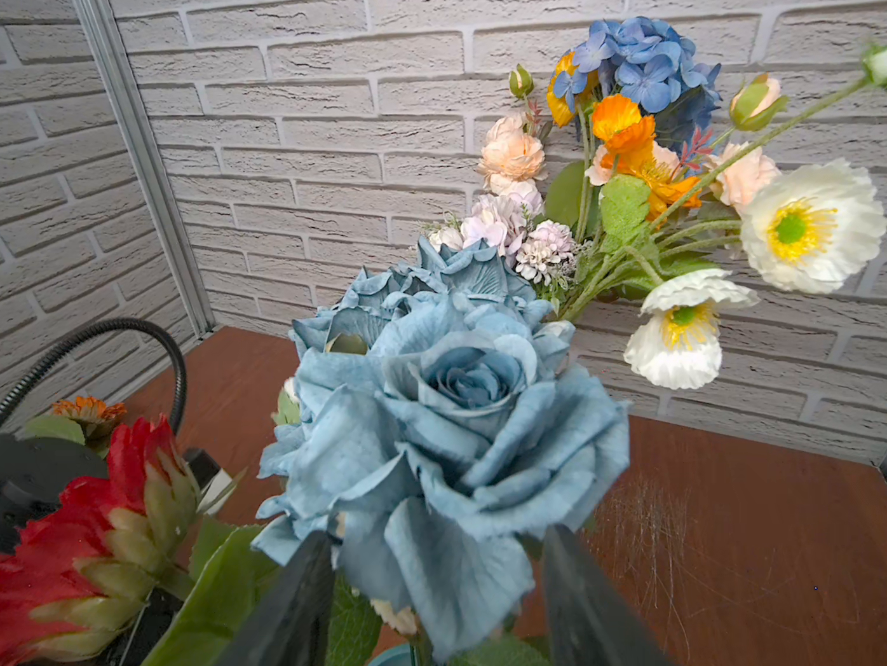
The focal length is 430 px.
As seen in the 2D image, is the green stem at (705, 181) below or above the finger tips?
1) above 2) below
1
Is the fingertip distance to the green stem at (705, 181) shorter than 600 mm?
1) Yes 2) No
1
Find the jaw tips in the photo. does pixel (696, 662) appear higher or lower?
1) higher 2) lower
2
